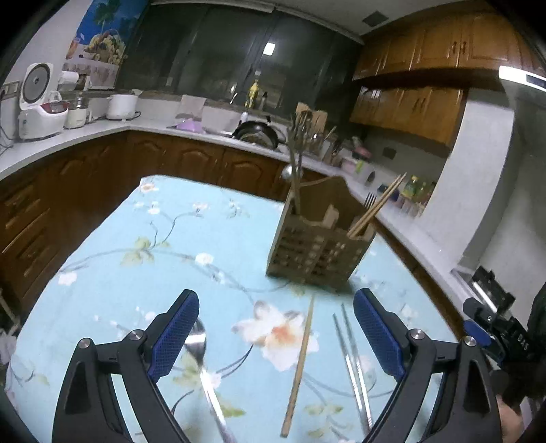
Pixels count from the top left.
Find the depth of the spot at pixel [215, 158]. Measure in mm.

1196

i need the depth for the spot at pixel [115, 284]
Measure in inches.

7.9

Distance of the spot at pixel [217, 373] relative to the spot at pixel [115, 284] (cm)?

15.8

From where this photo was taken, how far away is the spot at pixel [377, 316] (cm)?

8.2

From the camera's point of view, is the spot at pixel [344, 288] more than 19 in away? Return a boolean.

False

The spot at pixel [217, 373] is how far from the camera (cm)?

16.3

